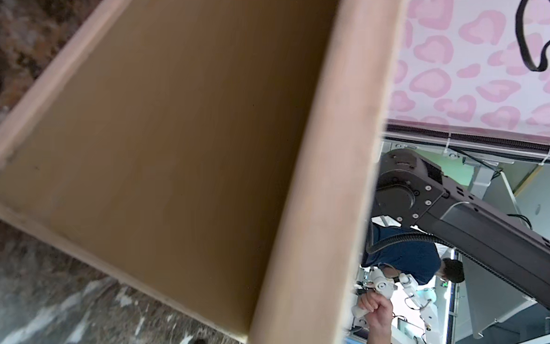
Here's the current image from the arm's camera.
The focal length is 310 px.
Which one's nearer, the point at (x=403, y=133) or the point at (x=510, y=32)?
the point at (x=510, y=32)
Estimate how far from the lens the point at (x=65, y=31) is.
about 8.3 centimeters
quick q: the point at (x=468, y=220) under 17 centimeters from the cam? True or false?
false
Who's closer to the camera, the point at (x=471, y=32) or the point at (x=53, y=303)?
the point at (x=53, y=303)
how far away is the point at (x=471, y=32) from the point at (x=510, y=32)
about 5.3 centimeters
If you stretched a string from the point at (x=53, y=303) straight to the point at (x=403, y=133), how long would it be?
about 79.9 centimeters
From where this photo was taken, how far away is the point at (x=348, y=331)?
about 58.8 centimeters
